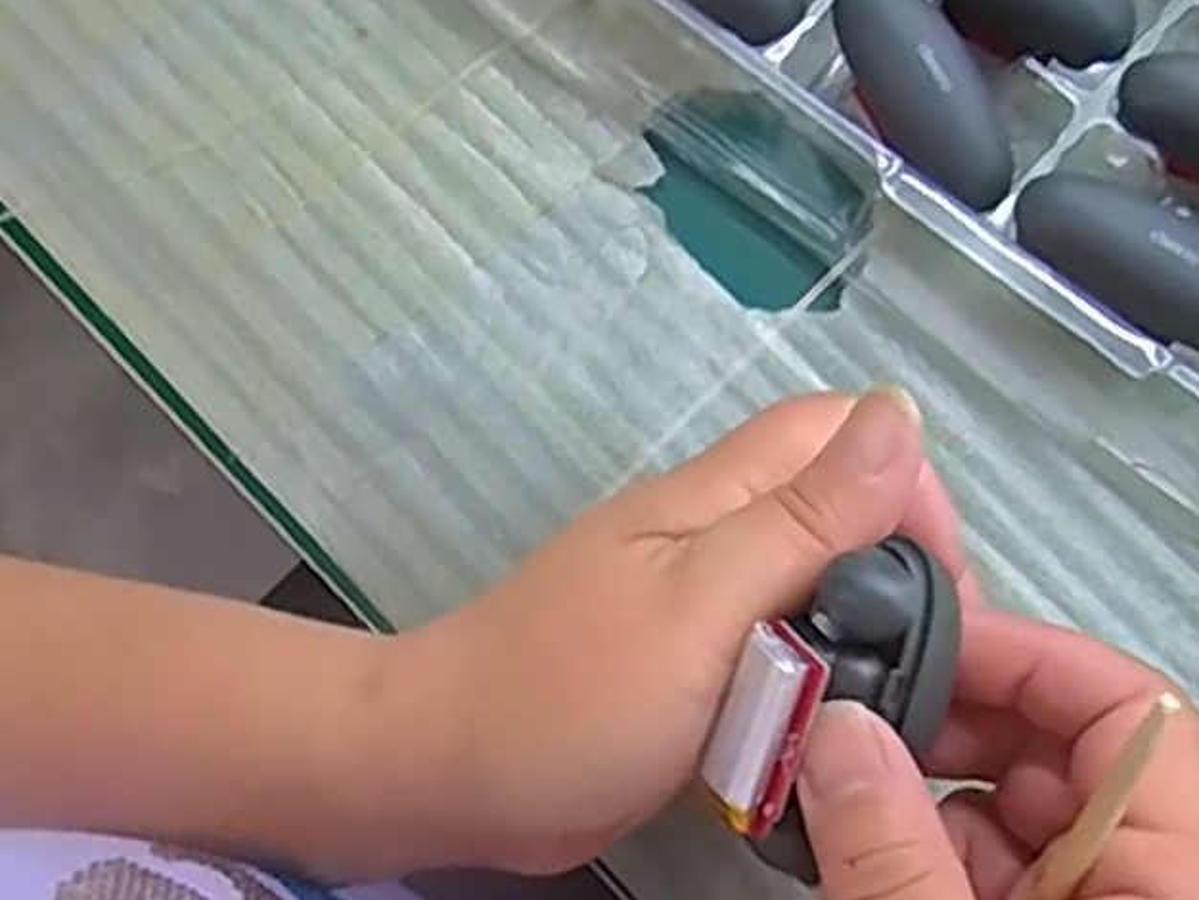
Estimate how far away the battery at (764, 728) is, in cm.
22.3
